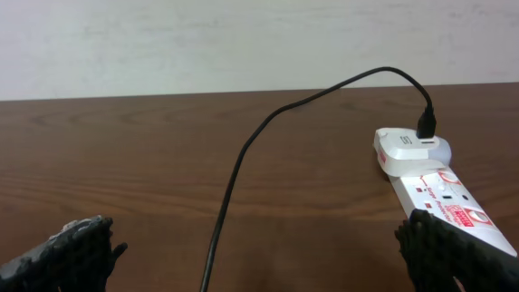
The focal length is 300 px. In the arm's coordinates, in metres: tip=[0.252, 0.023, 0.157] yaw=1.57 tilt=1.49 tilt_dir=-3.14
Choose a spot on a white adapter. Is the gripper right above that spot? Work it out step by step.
White adapter: at (407, 150)
Going straight down, the gripper lands: below the picture
Offset right in the picture ≈ 0.158 m
Offset up in the picture ≈ 0.201 m
Picture right, in the arm's axes = (cos(yaw), sin(yaw)) = (cos(1.57), sin(1.57)) = (0.001, 1.000)
Picture up, in the arm's axes = (-sin(yaw), cos(yaw)) = (-1.000, 0.001)
Move = offset right · picture right + offset up · picture up = 0.158 · (0.001, 1.000) + 0.201 · (-1.000, 0.001) = (-0.201, 0.158) m
New position = tip + move = (0.252, 0.023) + (-0.201, 0.158) = (0.051, 0.181) m
Distance to move = √((-0.201)² + 0.158²) = 0.256 m
Lined up (within 0.02 m)? 0.256 ≥ 0.02, so no
